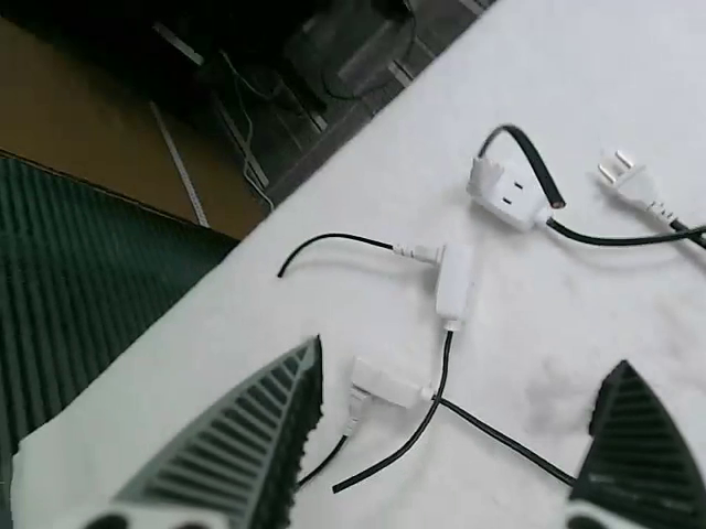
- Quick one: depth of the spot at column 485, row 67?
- 37.9 cm
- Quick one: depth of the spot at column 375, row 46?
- 137.8 cm
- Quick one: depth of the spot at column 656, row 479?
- 8.3 cm
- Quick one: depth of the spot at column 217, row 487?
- 8.3 cm
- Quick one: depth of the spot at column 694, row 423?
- 27.6 cm
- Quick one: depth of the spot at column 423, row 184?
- 37.9 cm
